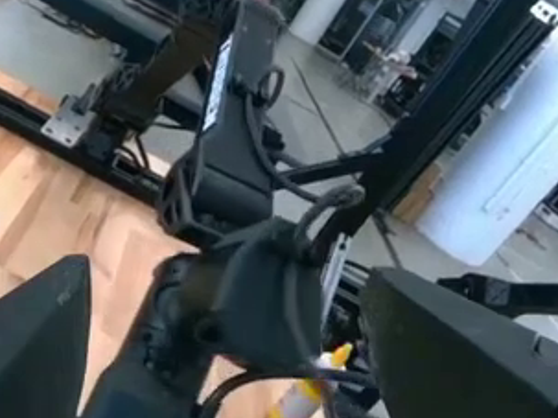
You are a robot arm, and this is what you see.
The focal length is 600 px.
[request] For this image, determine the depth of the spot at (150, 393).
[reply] 30.7 cm
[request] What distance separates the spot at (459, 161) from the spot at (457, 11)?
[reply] 153.1 cm
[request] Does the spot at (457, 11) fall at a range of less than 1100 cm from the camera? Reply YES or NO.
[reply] YES
